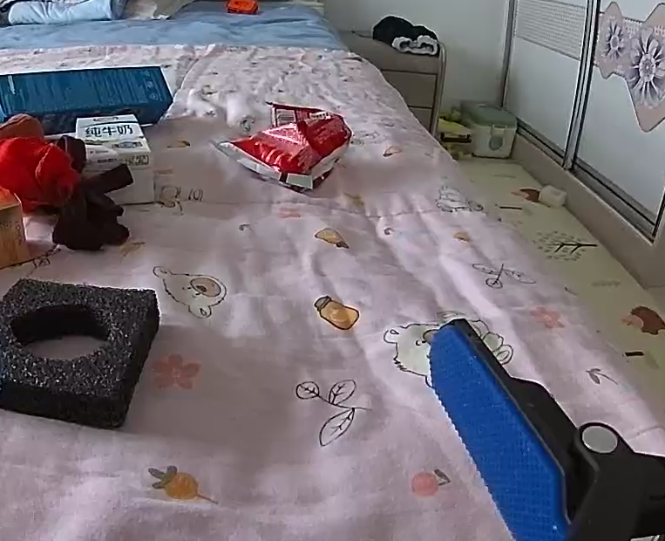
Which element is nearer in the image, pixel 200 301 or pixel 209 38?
pixel 200 301

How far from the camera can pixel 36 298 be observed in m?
0.201

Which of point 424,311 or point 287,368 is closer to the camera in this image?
point 287,368

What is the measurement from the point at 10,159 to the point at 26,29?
4.797 ft

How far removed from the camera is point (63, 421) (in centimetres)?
16.7

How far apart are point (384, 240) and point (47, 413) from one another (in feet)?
0.759

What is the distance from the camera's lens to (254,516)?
15.2cm

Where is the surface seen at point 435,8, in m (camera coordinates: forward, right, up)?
(2.098, 0.490, 1.094)

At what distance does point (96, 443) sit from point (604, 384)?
210 millimetres

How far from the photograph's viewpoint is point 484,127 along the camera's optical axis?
2121 millimetres

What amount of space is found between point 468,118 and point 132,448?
2.258m

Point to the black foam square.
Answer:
[76, 352]

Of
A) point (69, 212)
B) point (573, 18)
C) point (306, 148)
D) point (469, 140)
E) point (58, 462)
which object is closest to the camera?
point (58, 462)

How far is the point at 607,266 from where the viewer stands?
144.5cm

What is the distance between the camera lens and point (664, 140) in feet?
4.269

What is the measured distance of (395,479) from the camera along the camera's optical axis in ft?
0.574

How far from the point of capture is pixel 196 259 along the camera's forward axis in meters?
0.286

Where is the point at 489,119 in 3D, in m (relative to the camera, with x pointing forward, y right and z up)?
(2.144, 0.683, 0.601)
